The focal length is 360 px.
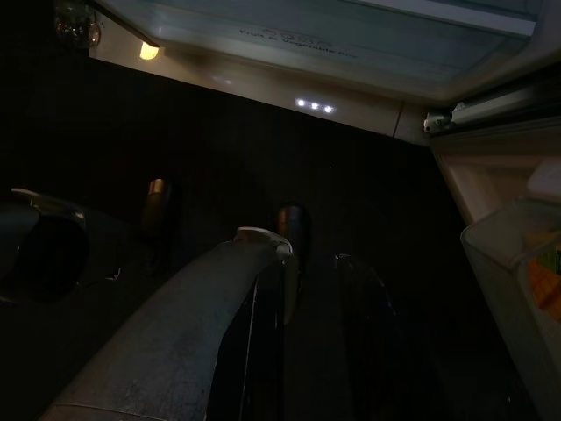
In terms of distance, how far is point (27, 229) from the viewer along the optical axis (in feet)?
1.054

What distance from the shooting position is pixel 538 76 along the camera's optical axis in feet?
1.088

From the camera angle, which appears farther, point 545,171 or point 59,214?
point 59,214

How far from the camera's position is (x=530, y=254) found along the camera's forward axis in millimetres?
229

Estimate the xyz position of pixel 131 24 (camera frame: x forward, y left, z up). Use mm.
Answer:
(525, 224, 269)

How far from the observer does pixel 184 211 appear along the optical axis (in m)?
0.690

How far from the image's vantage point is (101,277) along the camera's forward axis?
445mm

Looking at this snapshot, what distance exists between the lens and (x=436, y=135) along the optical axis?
1.793ft

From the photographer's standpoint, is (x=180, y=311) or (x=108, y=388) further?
(x=180, y=311)

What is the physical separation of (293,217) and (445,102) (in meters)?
0.313

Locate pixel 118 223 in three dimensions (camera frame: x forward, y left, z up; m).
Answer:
(0.477, 0.220, -0.025)

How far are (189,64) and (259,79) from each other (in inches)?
5.29

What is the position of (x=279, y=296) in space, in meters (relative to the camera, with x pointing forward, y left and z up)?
(0.091, 0.001, -0.023)

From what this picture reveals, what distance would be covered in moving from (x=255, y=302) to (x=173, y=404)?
58mm

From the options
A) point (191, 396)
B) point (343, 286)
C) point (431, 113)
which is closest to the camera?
point (343, 286)

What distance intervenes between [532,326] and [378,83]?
0.404 metres

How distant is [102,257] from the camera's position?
435mm

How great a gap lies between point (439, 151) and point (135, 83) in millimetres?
560

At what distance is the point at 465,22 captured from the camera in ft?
0.951

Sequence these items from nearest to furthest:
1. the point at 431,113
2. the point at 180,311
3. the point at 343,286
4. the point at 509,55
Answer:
the point at 343,286 < the point at 180,311 < the point at 509,55 < the point at 431,113

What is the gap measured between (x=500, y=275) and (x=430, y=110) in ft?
1.319

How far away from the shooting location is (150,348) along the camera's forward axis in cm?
13.2

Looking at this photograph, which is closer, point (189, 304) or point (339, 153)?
point (189, 304)
